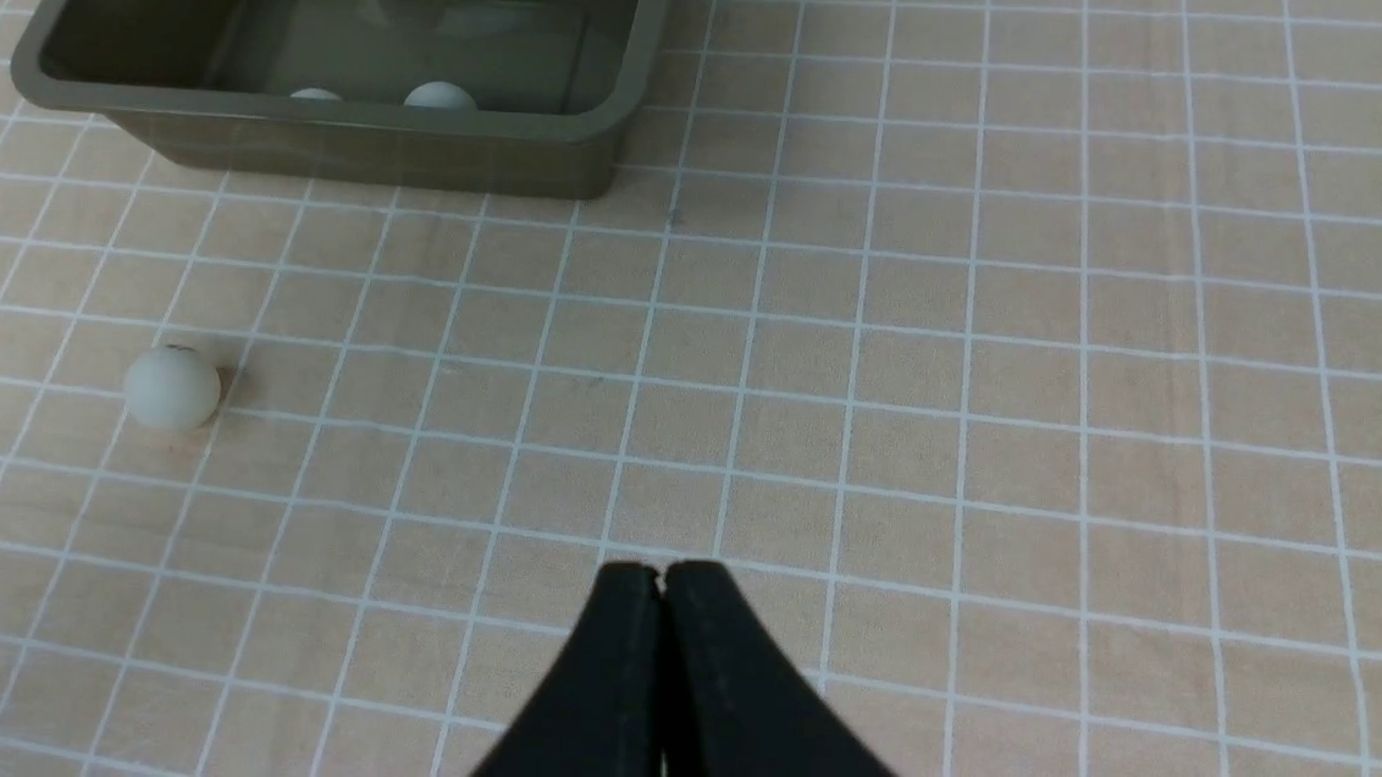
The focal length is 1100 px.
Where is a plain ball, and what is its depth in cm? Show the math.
Position in the image: (175, 378)
Edges: (172, 346), (172, 429)
Apparent span = 429 - 346 = 83 px
True span ≈ 3.8 cm
Depth = focal length * true span / apparent span = 1100 * 3.8 / 83 = 50.4 cm
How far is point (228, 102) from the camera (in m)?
0.492
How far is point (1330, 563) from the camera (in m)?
0.431
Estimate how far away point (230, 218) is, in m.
0.577
